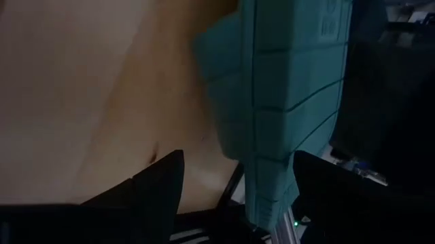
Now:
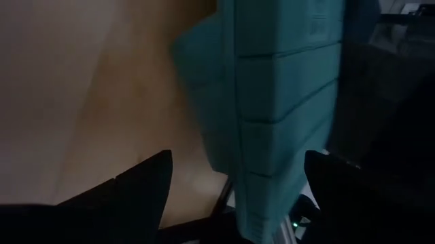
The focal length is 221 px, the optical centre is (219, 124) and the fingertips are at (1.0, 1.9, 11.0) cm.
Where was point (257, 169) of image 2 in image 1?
[268, 154]
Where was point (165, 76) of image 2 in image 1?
[183, 72]
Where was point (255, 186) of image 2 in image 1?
[265, 170]
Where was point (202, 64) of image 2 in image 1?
[222, 60]
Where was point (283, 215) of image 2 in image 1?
[287, 204]
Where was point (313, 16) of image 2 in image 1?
[325, 17]
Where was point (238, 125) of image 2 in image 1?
[253, 112]
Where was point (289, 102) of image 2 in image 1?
[300, 95]
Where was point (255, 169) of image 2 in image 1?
[267, 153]
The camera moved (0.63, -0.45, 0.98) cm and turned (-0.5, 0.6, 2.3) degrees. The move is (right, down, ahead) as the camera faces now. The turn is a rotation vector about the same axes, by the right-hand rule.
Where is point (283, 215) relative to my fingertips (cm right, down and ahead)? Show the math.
In image 1: (287, 204)
Lens distortion: small
Corrected for the turn = (287, 204) rotated by (0.5, -0.6, -2.3) degrees = (287, 199)
Disparity in y = 199 - 215 = -16 px
Pixels from centre = 199 - 124 = 75 px
Depth = (focal length * move down - pixels from centre * move ahead) / disparity = (221 * (-0.45) - 75 * 0.98) / (-16) = (-99.45 - 73.5) / (-16) = -172.95 / (-16) = 10.8 cm
Right of the camera = (x - centre x) * depth / focal length = (283 - 219) * 10.8 / 221 = 3.1 cm
Down from the camera = (y - centre y) * depth / focal length = (215 - 124) * 10.8 / 221 = 4.4 cm
From the fingertips = (right, down, depth) - fingertips = (3.1, 4.4, 10.8) - (1.0, 1.9, 11.0) = (2.1, 2.5, -0.2) cm
Would closing now pinch that exact spot? no
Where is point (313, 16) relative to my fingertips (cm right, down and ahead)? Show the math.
In image 1: (325, 17)
Lens distortion: small
Corrected for the turn = (325, 17) rotated by (0.5, -0.6, -2.3) degrees = (318, 11)
Disparity in x = 318 - 313 = 5 px, too small to triangulate
Depth ≈ 10.0 cm
Right of the camera = (x - centre x) * depth / focal length = (313 - 219) * 10.0 / 221 = 4.3 cm
Down from the camera = (y - centre y) * depth / focal length = (16 - 124) * 10.0 / 221 = -4.9 cm
From the fingertips = (right, down, depth) - fingertips = (4.3, -4.9, 10.0) - (1.0, 1.9, 11.0) = (3.3, -6.8, -1.0) cm
Would closing now pinch that exact spot? no
